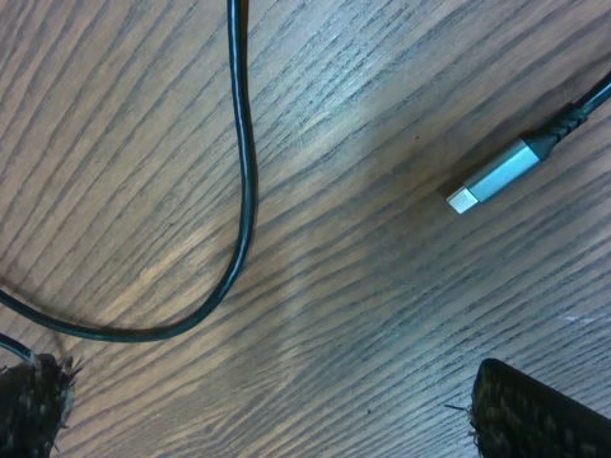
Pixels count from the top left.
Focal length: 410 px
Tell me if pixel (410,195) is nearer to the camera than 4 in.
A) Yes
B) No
B
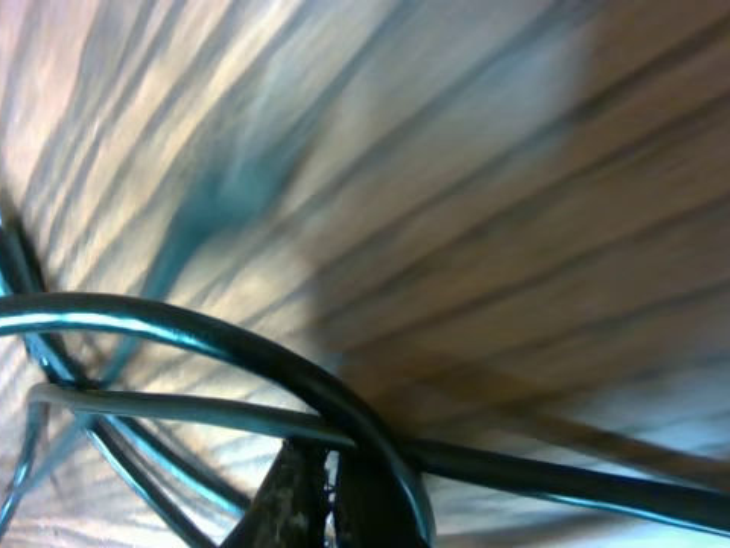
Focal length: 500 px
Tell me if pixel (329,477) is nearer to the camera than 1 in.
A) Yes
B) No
B
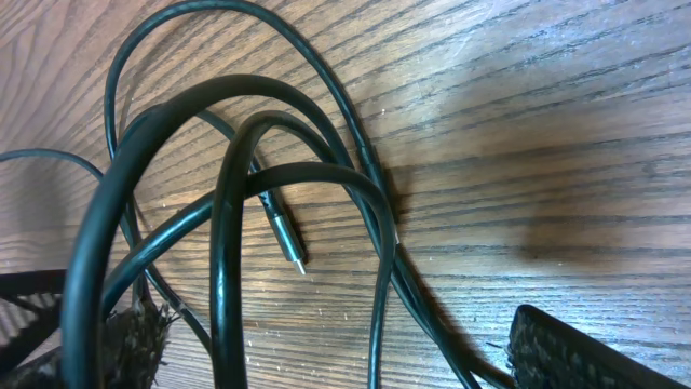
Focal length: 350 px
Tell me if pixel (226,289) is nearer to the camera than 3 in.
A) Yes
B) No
A
